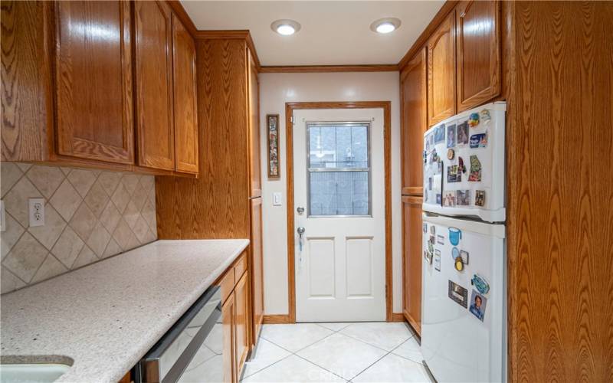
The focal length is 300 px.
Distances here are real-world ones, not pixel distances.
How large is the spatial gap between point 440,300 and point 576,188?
0.84 m

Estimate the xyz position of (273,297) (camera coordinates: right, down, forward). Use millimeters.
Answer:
(-296, 942, 2643)

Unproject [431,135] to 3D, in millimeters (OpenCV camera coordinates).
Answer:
(733, -325, 1742)

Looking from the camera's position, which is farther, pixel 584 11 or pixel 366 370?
pixel 366 370

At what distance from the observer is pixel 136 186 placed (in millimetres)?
1775

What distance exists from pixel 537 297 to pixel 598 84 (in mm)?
947

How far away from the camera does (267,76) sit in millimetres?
2604

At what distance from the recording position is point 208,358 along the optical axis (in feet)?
3.72

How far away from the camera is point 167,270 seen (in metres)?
1.27

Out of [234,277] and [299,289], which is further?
[299,289]

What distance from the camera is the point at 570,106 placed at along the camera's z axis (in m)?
1.28

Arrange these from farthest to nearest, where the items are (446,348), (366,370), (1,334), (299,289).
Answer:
(299,289)
(366,370)
(446,348)
(1,334)

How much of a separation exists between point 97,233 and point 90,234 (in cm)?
5

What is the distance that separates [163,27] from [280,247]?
70.8 inches

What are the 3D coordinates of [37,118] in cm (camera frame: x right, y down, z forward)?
(-71, -19, 79)

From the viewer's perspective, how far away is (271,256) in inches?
103

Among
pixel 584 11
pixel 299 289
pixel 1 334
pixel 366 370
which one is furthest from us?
pixel 299 289

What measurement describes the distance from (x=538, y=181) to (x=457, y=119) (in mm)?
443

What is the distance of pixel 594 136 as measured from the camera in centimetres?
127

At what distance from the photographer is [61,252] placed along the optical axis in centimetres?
122

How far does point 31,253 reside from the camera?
1.09 m

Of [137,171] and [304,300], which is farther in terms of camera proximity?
[304,300]

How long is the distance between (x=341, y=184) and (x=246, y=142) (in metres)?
1.00
